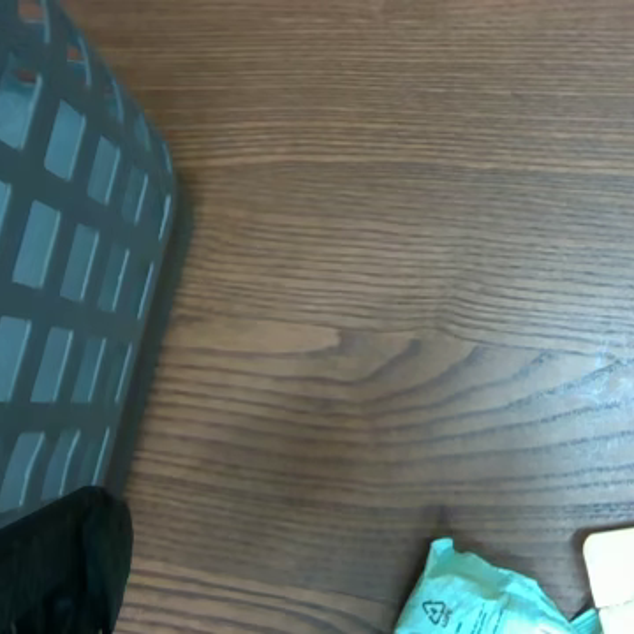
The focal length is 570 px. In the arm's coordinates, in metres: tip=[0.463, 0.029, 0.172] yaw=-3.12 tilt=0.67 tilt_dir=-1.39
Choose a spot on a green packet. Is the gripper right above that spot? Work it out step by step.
Green packet: pixel (474, 597)
Going straight down, the gripper lands at: (441, 466)
Gap right in the image ~ 0.014 m
Gap up in the image ~ -0.051 m
Image right, in the arm's axes = (cos(yaw), sin(yaw)) = (cos(-3.12), sin(-3.12)) = (-1.000, -0.022)
Image up, in the arm's axes = (-sin(yaw), cos(yaw)) = (0.022, -1.000)
Move = gap right * image right + gap up * image up = 0.014 * (-1.000, -0.022) + (-0.051) * (0.022, -1.000) = (-0.015, 0.051) m
Target = tip + move = (0.463, 0.029) + (-0.015, 0.051) = (0.448, 0.080) m
Distance to move = sqrt((-0.015)**2 + 0.051**2) = 0.053 m
Lined up (within 0.02 m)? 0.053 >= 0.02, so no
